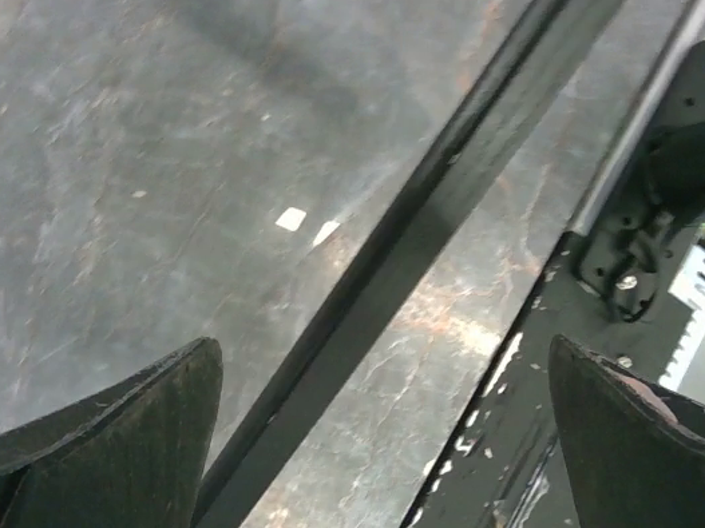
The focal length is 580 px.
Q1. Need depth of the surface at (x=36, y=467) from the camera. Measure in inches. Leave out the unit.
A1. 2.9

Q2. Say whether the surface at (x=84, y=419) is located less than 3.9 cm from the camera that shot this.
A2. No.

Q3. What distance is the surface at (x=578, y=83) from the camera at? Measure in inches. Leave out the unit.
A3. 14.9

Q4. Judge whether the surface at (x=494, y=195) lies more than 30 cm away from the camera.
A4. Yes.

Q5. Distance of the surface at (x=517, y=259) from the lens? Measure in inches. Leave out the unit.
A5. 14.3

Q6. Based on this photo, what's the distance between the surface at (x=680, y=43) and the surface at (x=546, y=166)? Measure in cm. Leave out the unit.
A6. 14.6

